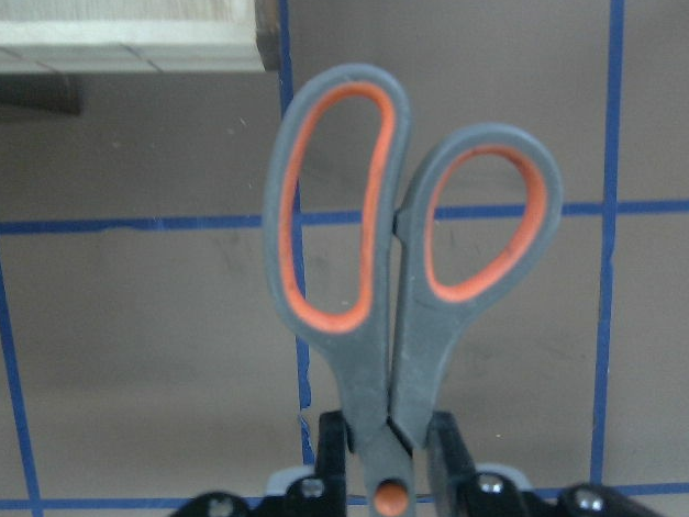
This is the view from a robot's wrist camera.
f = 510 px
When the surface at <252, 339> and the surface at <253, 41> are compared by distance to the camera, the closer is the surface at <253, 41>.
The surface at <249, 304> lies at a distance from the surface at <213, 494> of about 29.4 centimeters.
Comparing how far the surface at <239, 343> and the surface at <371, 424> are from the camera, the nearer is the surface at <371, 424>.
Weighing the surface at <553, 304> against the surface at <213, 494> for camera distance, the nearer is the surface at <213, 494>.
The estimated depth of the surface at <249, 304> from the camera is 40.1 centimeters.
